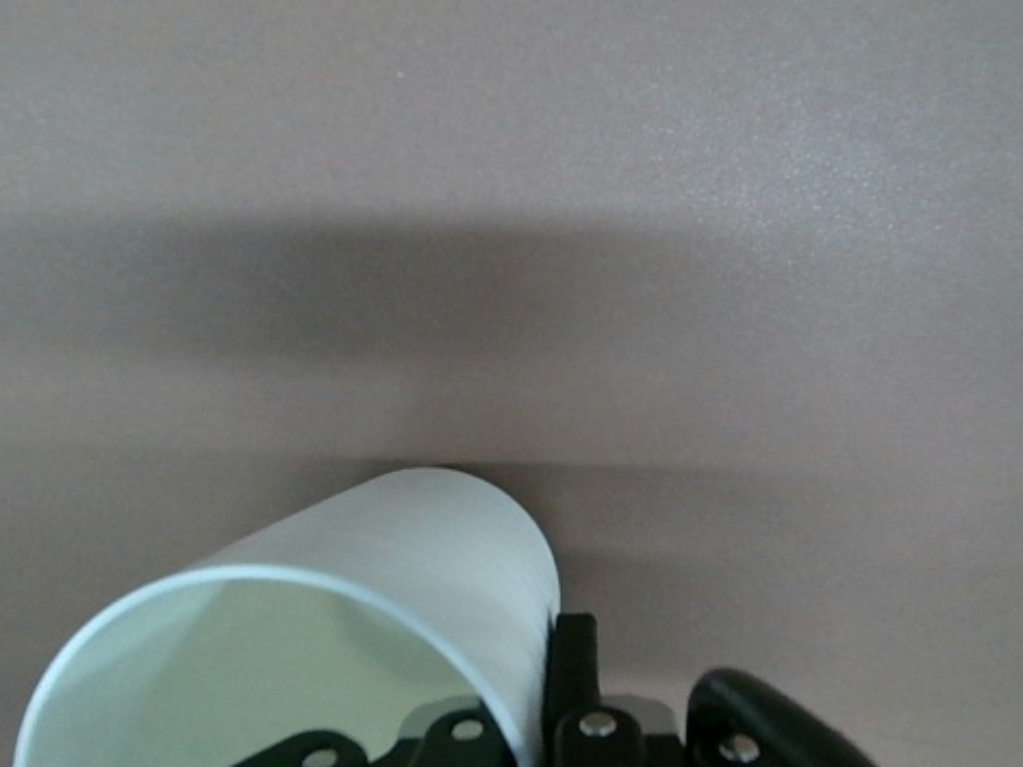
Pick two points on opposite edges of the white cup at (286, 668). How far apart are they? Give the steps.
Real size: about 7.4 cm
Edge pixels: (48, 668), (541, 668)
Apparent size = 541 - 48 = 493 px
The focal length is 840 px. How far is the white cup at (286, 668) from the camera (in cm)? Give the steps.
Distance from the camera = focal length * real size / apparent size = 840 * 7.4 / 493 = 12.6 cm
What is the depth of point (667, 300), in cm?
18.4
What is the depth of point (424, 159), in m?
0.179
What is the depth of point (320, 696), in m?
0.180
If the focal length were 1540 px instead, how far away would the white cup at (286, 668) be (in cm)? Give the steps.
Distance from the camera = focal length * real size / apparent size = 1540 * 7.4 / 493 = 23.1 cm
